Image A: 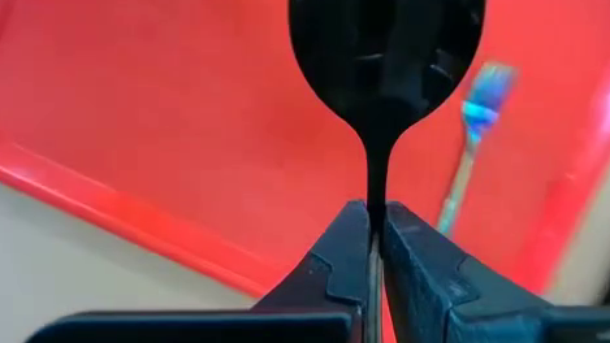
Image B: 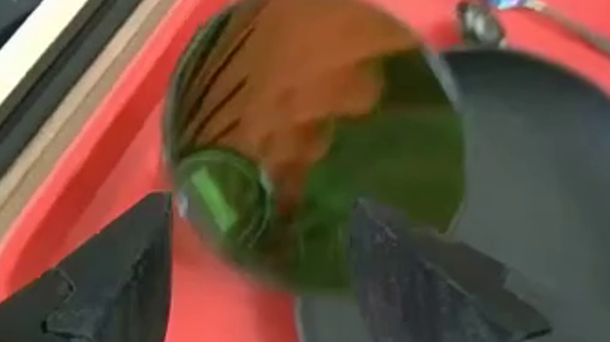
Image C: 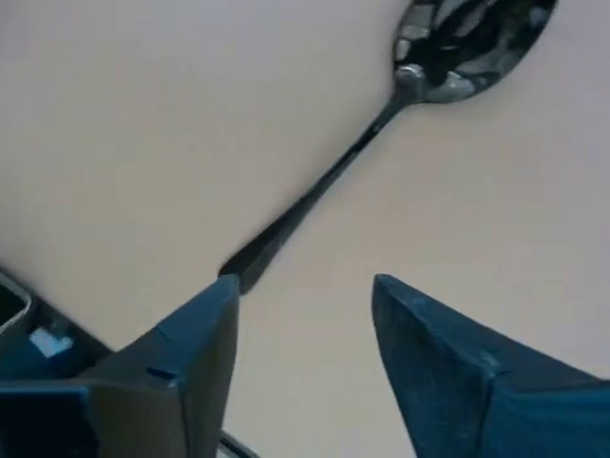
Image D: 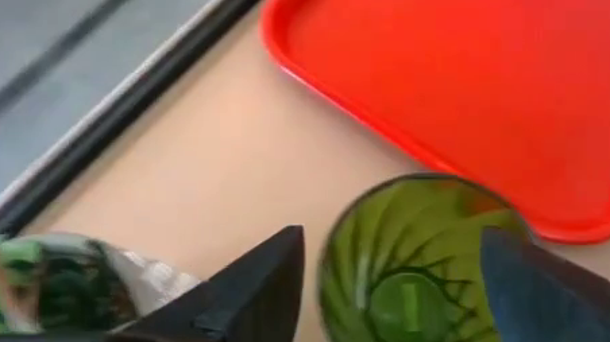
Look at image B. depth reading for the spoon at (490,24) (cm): 38.5
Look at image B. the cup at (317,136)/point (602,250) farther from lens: point (602,250)
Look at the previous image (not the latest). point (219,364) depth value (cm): 7.9
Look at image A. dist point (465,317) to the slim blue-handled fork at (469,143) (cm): 28.2
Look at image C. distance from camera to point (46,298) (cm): 23.8
